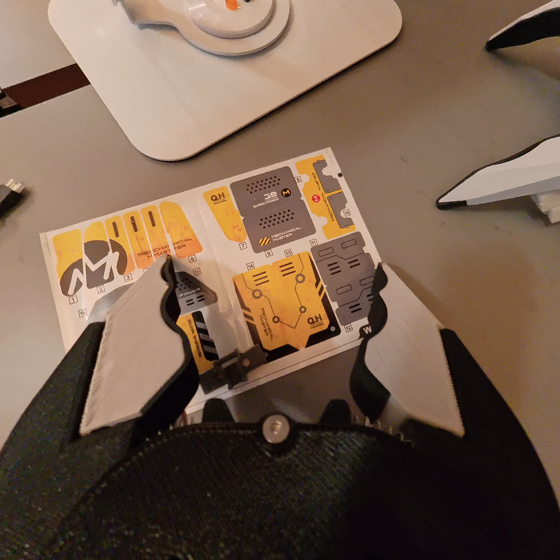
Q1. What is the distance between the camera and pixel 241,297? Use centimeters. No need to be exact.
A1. 14 centimeters

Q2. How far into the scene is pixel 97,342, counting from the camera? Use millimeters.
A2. 80 millimeters

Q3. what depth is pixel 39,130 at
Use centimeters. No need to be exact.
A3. 15 centimeters

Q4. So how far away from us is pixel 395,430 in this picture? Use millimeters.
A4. 63 millimeters

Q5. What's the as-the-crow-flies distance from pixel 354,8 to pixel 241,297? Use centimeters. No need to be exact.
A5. 24 centimeters

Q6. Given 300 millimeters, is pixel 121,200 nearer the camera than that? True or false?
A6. true

